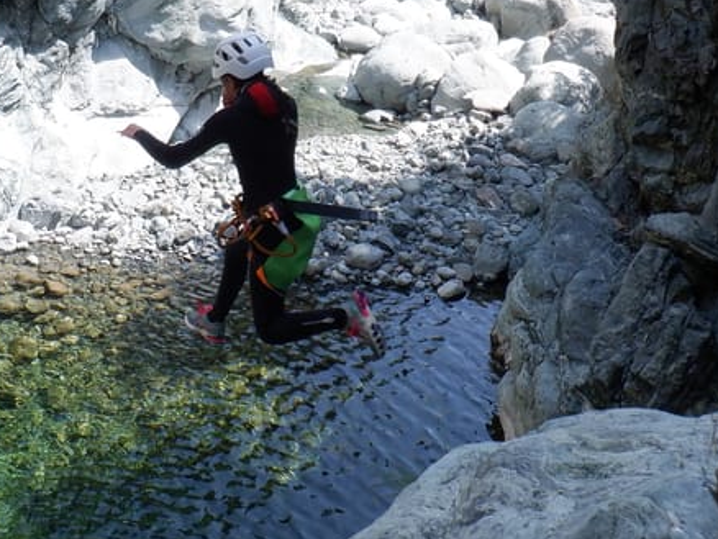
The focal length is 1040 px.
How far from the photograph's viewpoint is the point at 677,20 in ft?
38.9

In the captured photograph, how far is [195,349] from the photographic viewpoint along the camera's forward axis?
1360 centimetres

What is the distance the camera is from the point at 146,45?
2092 centimetres

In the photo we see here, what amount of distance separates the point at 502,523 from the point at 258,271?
4199mm

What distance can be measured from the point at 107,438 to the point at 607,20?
74.9ft

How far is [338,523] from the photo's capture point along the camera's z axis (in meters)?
10.6

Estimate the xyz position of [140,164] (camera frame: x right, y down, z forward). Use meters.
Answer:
(-4.34, -2.07, 20.28)

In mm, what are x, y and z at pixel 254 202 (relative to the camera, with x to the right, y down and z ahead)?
(-873, -563, 8655)

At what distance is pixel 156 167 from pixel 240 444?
982cm

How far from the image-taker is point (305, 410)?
41.0 feet

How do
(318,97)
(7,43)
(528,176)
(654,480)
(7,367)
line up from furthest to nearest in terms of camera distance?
(318,97) > (528,176) > (7,43) > (7,367) > (654,480)

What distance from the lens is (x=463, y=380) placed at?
551 inches

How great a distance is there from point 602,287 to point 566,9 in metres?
24.8

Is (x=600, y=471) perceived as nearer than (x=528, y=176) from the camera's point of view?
Yes

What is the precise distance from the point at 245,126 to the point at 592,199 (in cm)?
607

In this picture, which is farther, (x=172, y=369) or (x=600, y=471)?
(x=172, y=369)

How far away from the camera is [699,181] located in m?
11.7

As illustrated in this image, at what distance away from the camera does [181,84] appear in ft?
72.5

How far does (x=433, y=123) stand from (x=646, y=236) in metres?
15.2

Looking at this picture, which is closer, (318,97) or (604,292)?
(604,292)

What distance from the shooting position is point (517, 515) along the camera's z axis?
5.14m

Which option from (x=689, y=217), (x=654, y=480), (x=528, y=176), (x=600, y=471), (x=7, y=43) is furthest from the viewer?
(x=528, y=176)

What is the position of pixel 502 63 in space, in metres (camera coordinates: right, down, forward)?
(3.91, -5.65, 28.41)
